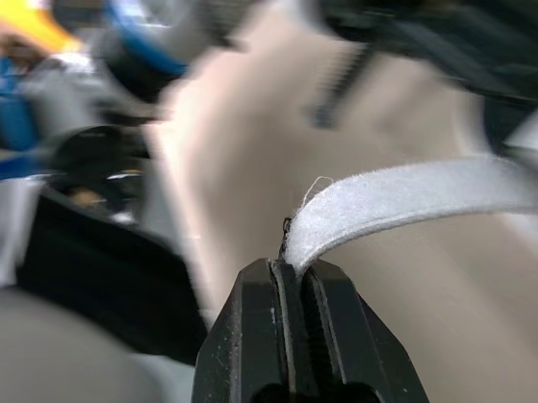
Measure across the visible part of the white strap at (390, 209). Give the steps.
Actual size ≈ 5.3 cm
Endpoints: (289, 233), (534, 177)
Size in pixels = √((534 - 289)² + (233 - 177)²) = 251 px
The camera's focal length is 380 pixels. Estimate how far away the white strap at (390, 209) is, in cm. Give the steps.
Distance from the camera = focal length · actual size / size in pixels = 380 · 5.3 / 251 = 8.0 cm
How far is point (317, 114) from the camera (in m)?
0.162
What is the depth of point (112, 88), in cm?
21.9
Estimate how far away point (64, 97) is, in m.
0.229
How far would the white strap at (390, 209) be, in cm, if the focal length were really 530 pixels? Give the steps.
Distance from the camera = focal length · actual size / size in pixels = 530 · 5.3 / 251 = 11.2 cm
